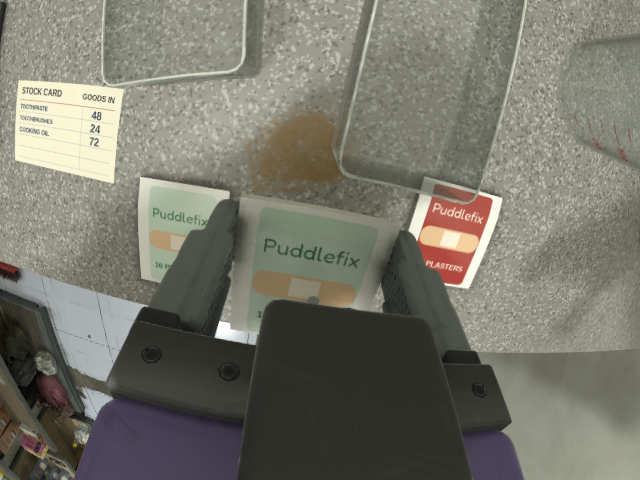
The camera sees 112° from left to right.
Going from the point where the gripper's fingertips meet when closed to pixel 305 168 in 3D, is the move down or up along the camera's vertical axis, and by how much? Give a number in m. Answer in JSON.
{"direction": "up", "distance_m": 0.050}

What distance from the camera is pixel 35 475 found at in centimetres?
130.0

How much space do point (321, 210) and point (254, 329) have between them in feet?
0.273

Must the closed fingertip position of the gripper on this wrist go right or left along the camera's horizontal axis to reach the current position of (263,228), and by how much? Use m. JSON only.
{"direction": "left", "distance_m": 0.022}

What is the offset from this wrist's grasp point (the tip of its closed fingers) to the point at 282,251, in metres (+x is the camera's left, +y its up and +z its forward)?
(0.015, -0.006, -0.007)

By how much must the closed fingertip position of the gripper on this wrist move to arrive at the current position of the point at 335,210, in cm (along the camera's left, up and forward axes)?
(-1.0, 1.3, -1.2)

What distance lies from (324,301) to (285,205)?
0.056 meters

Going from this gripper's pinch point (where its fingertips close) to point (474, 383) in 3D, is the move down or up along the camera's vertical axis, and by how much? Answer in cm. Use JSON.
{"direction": "down", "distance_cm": 3.7}

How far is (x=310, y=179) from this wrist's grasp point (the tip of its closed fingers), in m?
0.085

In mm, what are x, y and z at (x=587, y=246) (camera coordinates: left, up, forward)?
(-281, -7, 264)

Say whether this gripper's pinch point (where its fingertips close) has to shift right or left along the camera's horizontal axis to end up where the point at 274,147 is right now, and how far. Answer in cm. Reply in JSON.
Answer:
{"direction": "left", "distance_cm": 2.9}

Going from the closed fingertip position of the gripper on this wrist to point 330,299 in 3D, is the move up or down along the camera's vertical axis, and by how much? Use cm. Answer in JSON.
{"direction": "down", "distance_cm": 3.1}

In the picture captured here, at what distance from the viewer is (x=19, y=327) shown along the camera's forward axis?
1.394m

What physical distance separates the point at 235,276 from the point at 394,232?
0.263ft

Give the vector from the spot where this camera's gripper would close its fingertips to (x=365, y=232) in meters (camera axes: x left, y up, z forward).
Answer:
(-0.024, 0.003, -0.010)

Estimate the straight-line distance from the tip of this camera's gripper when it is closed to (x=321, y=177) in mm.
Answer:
85

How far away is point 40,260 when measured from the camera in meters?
0.254

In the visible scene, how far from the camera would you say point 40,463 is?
139.2 centimetres

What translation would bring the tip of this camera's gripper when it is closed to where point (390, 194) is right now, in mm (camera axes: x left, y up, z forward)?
(-55, 33, 80)

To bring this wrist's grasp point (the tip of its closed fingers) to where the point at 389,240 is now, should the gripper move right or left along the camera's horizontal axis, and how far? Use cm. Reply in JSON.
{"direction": "right", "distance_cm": 3.5}
